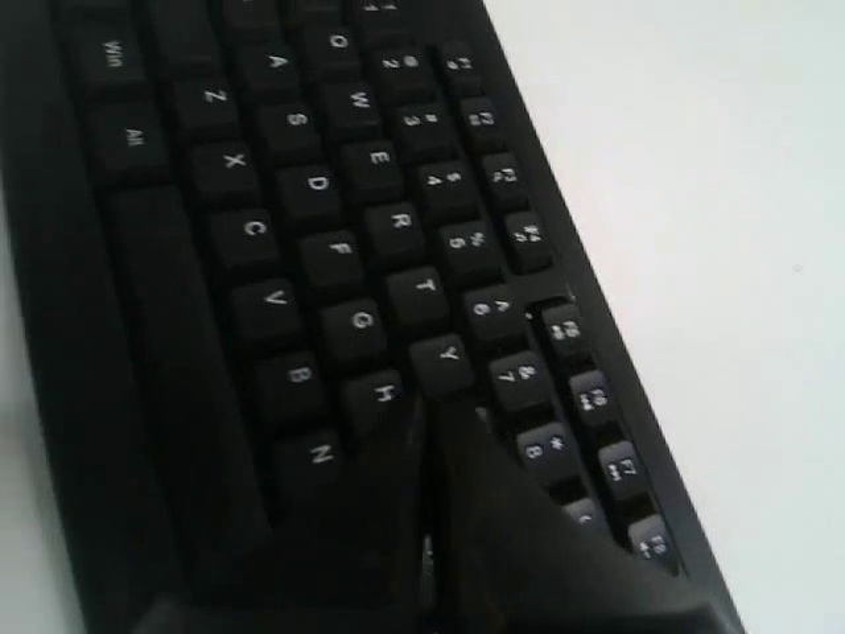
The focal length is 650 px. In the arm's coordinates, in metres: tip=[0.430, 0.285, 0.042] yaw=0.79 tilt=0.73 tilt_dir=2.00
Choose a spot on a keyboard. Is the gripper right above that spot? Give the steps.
Keyboard: at (288, 217)
Where the gripper would land: (379, 479)
Offset right in the picture ~ -0.025 m
Offset up in the picture ~ 0.064 m
Picture right, in the arm's axes = (cos(yaw), sin(yaw)) = (cos(0.79), sin(0.79)) = (0.704, 0.710)
Picture up, in the arm's axes = (-sin(yaw), cos(yaw)) = (-0.710, 0.704)
Move = offset right * picture right + offset up * picture up = -0.025 * (0.704, 0.710) + 0.064 * (-0.710, 0.704) = (-0.063, 0.027) m
New position = tip + move = (0.430, 0.285) + (-0.063, 0.027) = (0.367, 0.312) m
Length of the move = sqrt((-0.063)**2 + 0.027**2) = 0.069 m
Lined up (within 0.02 m)? 0.069 >= 0.02, so no
